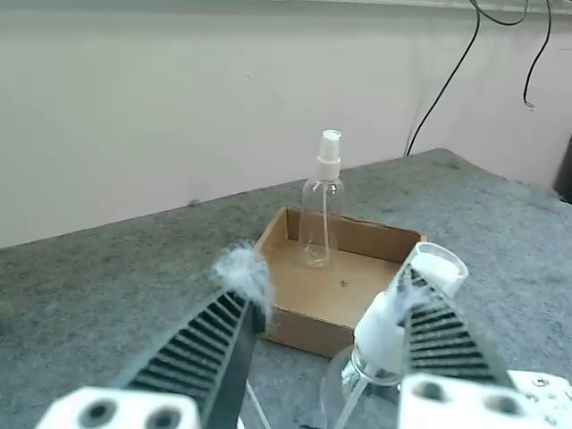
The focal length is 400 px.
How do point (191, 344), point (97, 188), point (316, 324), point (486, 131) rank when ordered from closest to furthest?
point (191, 344) < point (316, 324) < point (97, 188) < point (486, 131)

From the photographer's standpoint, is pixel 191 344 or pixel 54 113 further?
pixel 54 113

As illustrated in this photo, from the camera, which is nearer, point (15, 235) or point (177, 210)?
point (15, 235)

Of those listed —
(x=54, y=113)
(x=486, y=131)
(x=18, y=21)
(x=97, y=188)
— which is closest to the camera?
(x=18, y=21)

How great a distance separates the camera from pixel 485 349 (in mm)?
90

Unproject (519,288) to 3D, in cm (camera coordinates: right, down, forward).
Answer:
(23.6, 7.5, 40.8)

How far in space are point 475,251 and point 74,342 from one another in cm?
41.2

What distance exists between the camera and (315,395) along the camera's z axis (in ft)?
0.96

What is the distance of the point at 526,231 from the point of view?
50.3 cm

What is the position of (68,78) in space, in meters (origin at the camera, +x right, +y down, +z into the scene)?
(-0.207, -0.129, 0.386)

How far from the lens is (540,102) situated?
2.649ft

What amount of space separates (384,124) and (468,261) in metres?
0.27

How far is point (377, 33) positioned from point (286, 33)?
13.9cm

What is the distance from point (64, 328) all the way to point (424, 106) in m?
0.58

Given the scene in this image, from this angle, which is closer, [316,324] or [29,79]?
[316,324]

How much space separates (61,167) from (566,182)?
1.14 m

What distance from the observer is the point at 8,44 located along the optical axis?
1.150 feet

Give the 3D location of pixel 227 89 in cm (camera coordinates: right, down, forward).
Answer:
(-6.8, -14.4, 47.1)

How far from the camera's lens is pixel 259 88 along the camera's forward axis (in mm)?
490

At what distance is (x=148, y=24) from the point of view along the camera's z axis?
39.9cm

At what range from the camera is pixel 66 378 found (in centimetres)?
29.6

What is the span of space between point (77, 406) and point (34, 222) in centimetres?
42.0

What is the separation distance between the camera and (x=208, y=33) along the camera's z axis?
431 millimetres
